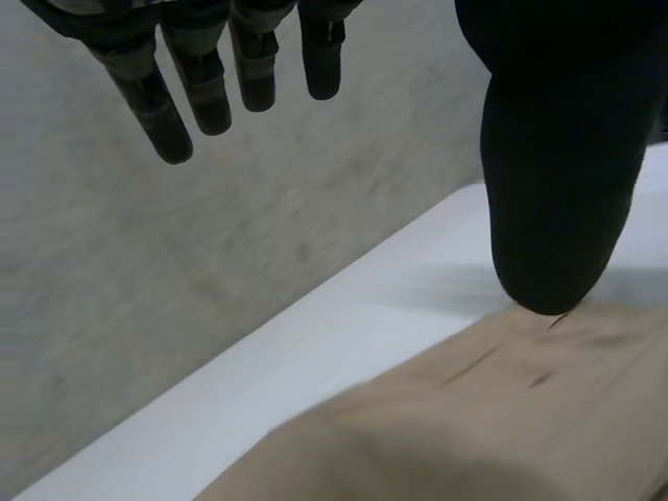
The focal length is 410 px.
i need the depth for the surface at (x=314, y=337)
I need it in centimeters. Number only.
55.0

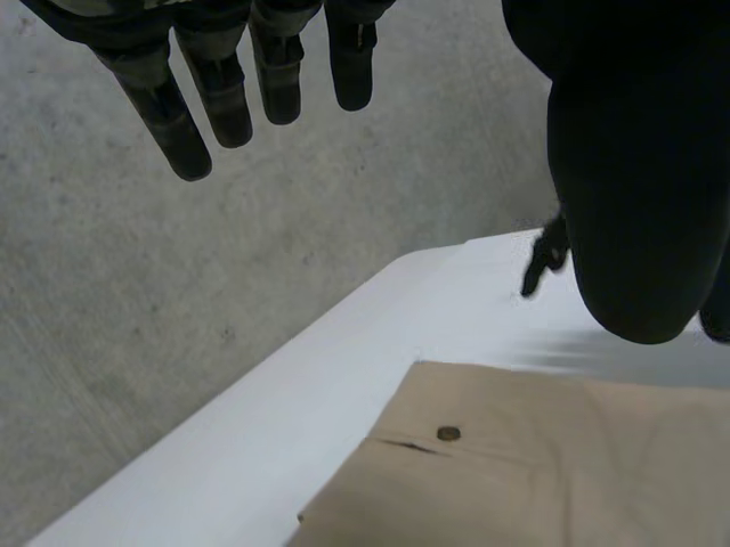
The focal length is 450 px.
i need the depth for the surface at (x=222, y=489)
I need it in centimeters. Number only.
45.2

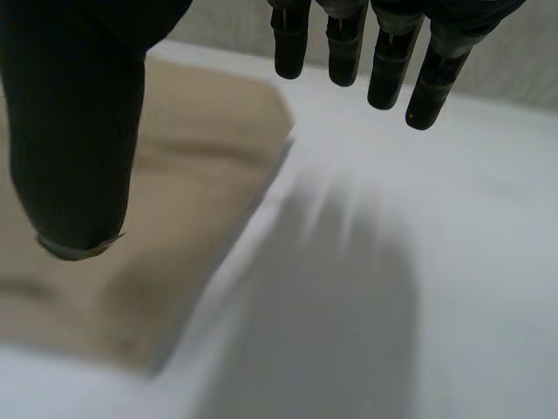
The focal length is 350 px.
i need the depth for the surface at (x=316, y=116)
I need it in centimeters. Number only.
41.2

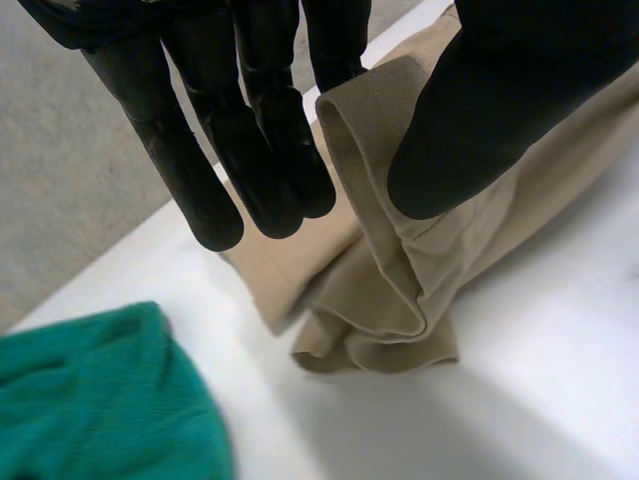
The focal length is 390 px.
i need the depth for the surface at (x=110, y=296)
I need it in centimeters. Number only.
51.2

